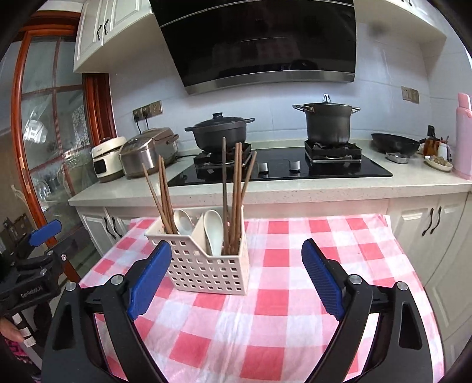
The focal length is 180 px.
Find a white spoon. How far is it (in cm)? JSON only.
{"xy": [212, 220], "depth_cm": 30.8}
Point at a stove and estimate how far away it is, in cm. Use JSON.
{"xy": [303, 162], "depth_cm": 63.7}
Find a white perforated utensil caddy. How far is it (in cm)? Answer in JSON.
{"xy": [197, 272], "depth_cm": 27.8}
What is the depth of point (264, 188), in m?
0.491
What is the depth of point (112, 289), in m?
0.063
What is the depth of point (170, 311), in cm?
27.0
